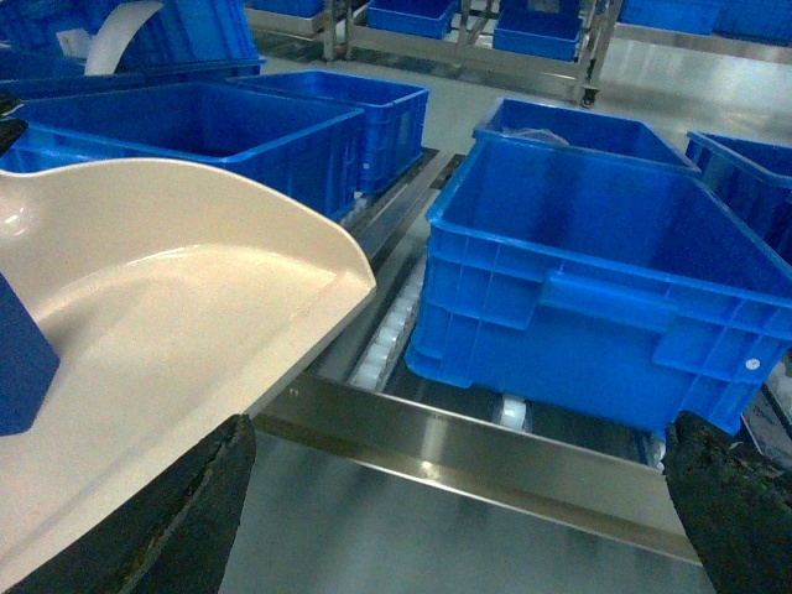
- After giving the photo a quarter turn to the right, is the gripper above or below the rail @ (495, 464)?
= above
- As seen from the camera, a string stretched from the gripper to the rail @ (495, 464) would run in which direction, right or left?
= right
